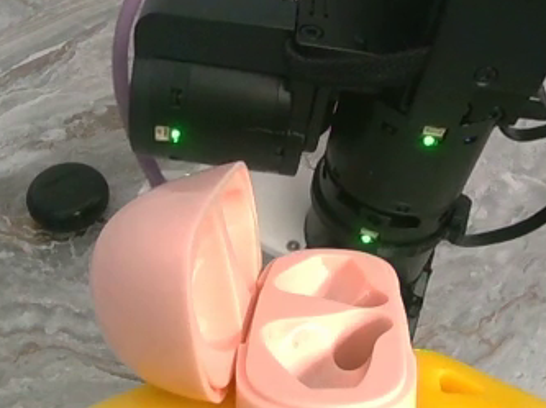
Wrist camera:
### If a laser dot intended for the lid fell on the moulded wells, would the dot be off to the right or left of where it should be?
right

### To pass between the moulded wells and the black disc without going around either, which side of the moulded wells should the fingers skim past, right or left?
left

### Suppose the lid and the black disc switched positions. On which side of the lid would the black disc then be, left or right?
right

